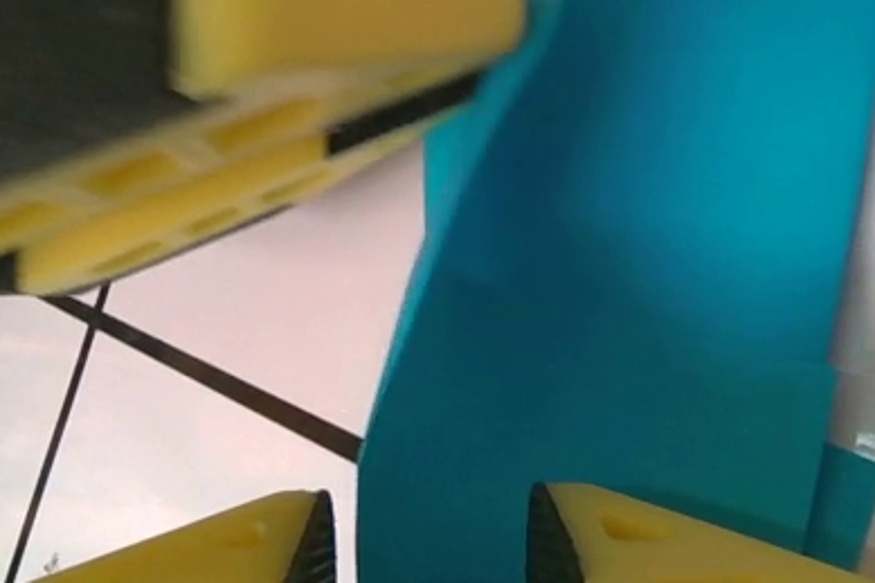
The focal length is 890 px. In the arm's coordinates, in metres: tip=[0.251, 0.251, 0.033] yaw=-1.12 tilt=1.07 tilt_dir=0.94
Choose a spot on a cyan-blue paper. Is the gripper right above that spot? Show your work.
Cyan-blue paper: pixel (621, 309)
Spot straight below the gripper: (524, 540)
Gap right in the image ≈ 0.013 m
Gap up in the image ≈ 0.026 m
Image right, in the arm's axes = (cos(yaw), sin(yaw)) = (cos(-1.12), sin(-1.12)) = (0.436, -0.900)
Image up, in the arm's axes = (-sin(yaw), cos(yaw)) = (0.900, 0.436)
Move = gap right · image right + gap up · image up = 0.013 · (0.436, -0.900) + 0.026 · (0.900, 0.436) = (0.029, 0.000) m
Target = tip + move = (0.251, 0.251) + (0.029, 0.000) = (0.280, 0.251) m
Distance to move = √(0.029² + 0.000²) = 0.029 m
Lined up (within 0.02 m)? 0.029 ≥ 0.02, so no
